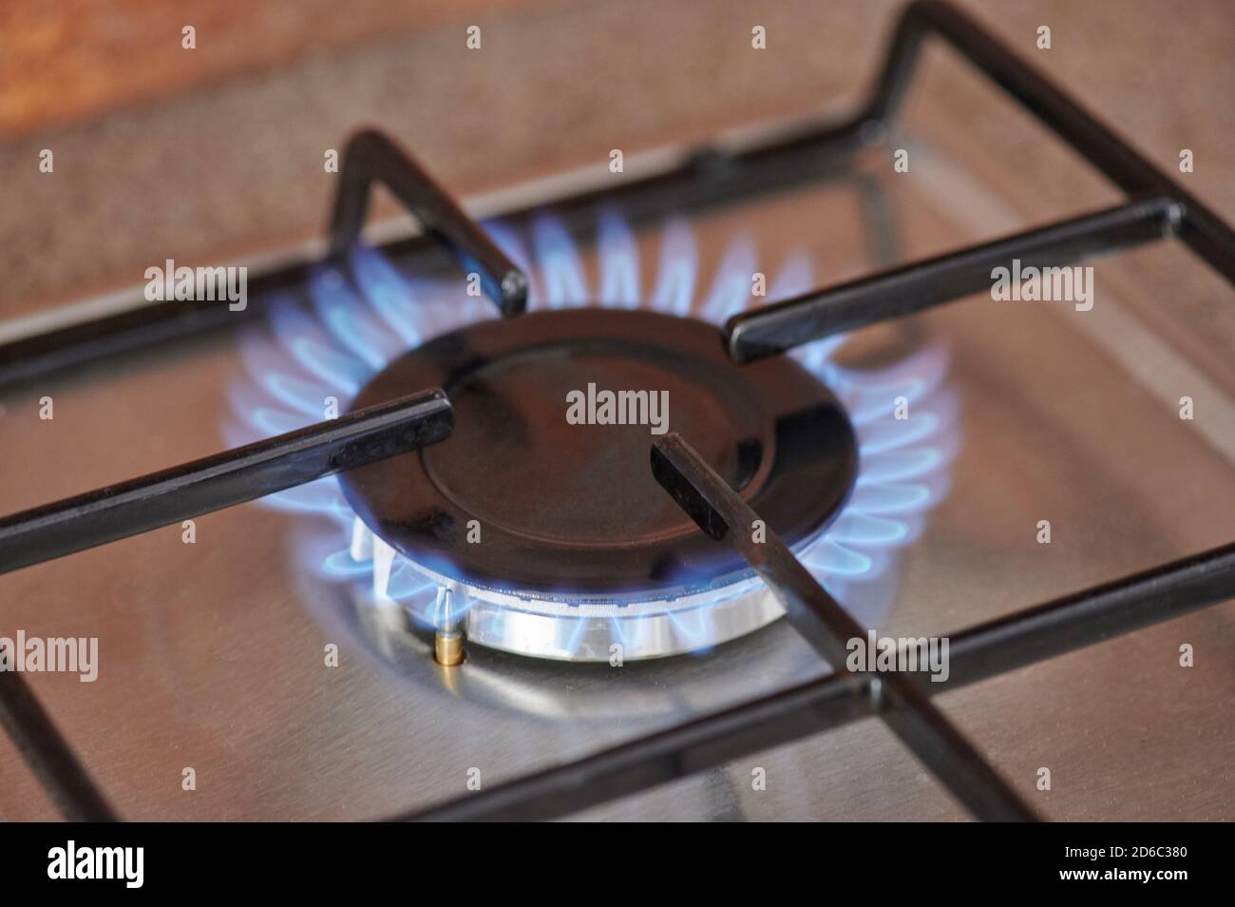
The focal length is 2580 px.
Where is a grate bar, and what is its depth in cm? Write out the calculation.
Pixel: (940, 277)
Edges: (725, 340), (1177, 206)
Size in the image = √((1177 − 725)² + (340 − 206)²) = 471 px
True size ≈ 6.8 cm
Distance from the camera = focal length × true size ÷ size in the image = 2580 × 6.8 ÷ 471 = 37.2 cm
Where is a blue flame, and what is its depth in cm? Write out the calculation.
Pixel: (555, 269)
Edges: (243, 354), (955, 448)
Size in the image = √((955 − 243)² + (448 − 354)²) = 718 px
True size ≈ 11.2 cm
Distance from the camera = focal length × true size ÷ size in the image = 2580 × 11.2 ÷ 718 = 40.2 cm
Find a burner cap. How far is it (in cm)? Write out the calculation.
Pixel: (596, 469)
Edges: (340, 479), (855, 442)
Size in the image = √((855 − 340)² + (479 − 442)²) = 516 px
True size ≈ 7.3 cm
Distance from the camera = focal length × true size ÷ size in the image = 2580 × 7.3 ÷ 516 = 36.5 cm
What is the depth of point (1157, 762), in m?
0.34
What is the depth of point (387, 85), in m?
0.48
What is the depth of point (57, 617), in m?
0.36
